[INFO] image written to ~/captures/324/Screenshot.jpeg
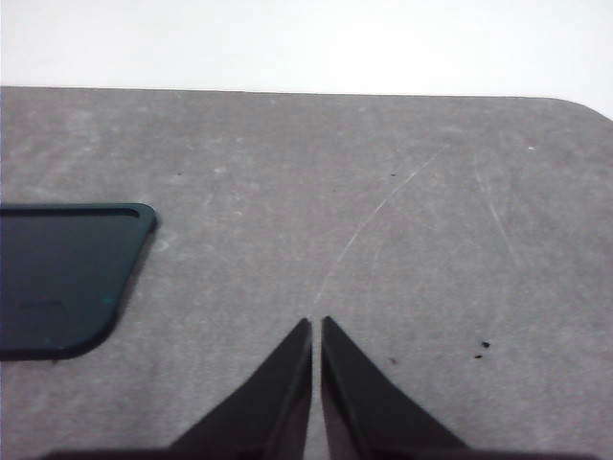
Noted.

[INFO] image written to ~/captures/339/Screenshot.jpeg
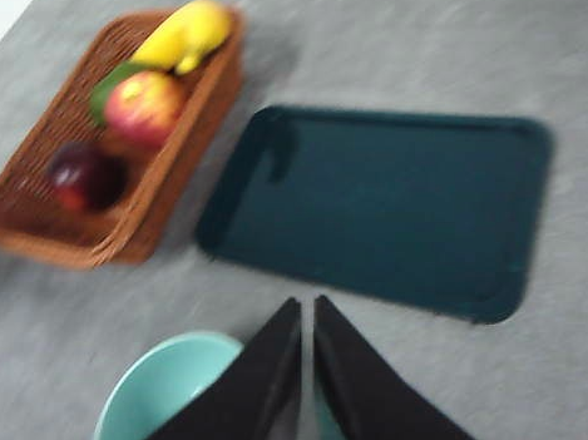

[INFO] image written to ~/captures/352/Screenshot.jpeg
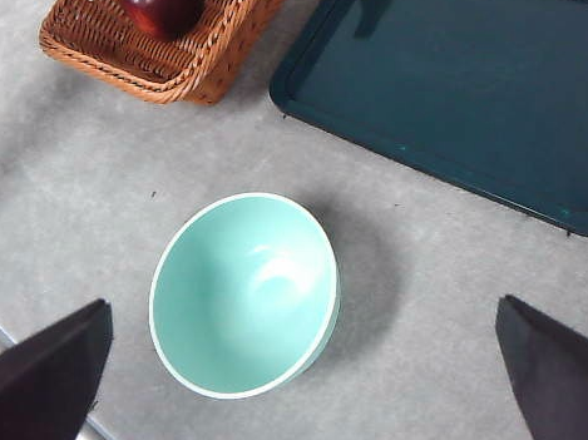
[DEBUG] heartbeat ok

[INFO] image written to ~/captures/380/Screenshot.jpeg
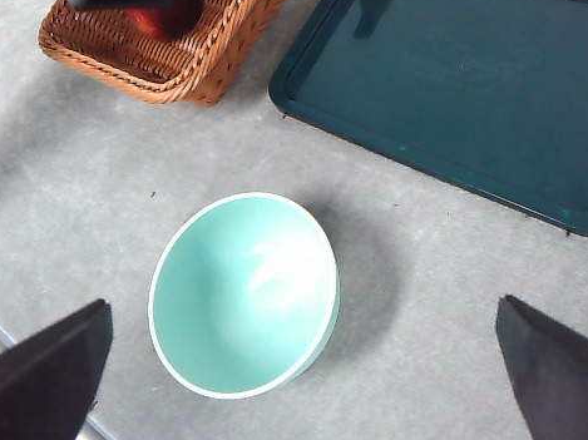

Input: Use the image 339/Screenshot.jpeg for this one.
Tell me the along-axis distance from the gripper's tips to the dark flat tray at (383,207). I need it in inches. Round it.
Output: 11
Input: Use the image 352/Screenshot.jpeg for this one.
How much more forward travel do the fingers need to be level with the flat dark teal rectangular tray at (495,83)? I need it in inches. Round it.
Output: 11
